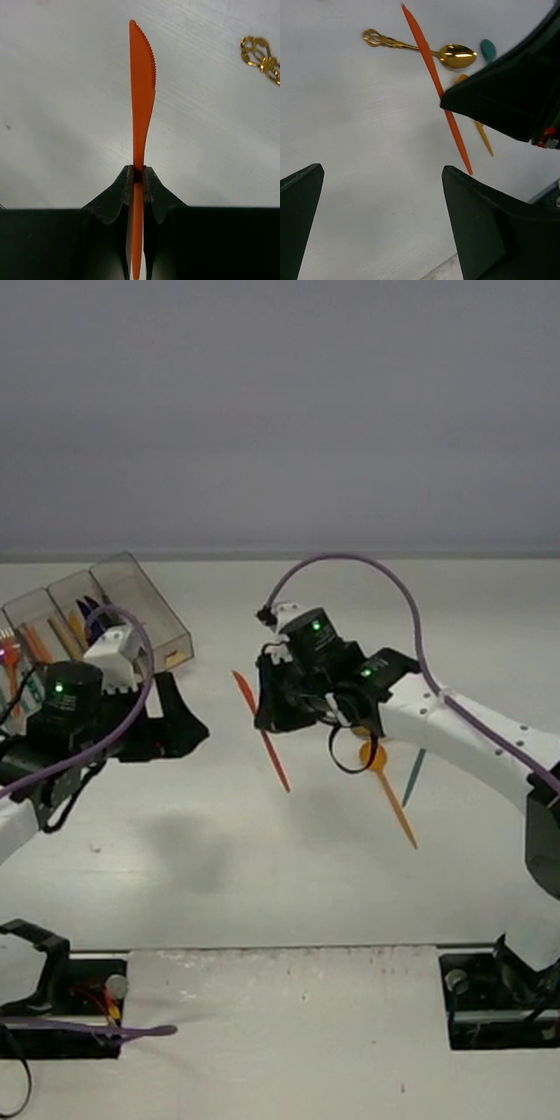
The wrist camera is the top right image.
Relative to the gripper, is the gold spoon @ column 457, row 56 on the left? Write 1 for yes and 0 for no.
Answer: 0
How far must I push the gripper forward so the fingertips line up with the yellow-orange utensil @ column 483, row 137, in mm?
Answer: 204 mm
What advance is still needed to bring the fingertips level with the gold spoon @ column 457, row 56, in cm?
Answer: 27.5 cm
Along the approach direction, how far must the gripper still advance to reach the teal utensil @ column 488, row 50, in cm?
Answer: 34.0 cm
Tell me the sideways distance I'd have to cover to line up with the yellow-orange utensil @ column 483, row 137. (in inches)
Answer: 7.2 in to the right
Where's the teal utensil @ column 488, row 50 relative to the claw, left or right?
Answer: right
